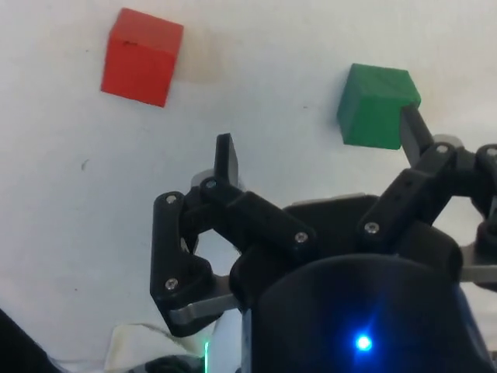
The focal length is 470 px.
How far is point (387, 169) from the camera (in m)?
0.476
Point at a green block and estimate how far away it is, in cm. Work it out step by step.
Position in the image: (375, 95)
Edges: (374, 146), (383, 68)
Size in the image = √((383 − 374)² + (146 − 68)²) = 79 px
True size ≈ 6.7 cm
Distance from the camera = focal length × true size / size in the image = 470 × 6.7 / 79 = 39.9 cm
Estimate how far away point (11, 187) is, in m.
0.491
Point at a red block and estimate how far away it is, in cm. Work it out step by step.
Position in the image: (144, 44)
Edges: (129, 98), (151, 16)
Size in the image = √((151 − 129)² + (98 − 16)²) = 85 px
True size ≈ 6.6 cm
Distance from the camera = focal length × true size / size in the image = 470 × 6.6 / 85 = 36.5 cm
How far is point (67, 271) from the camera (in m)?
0.583
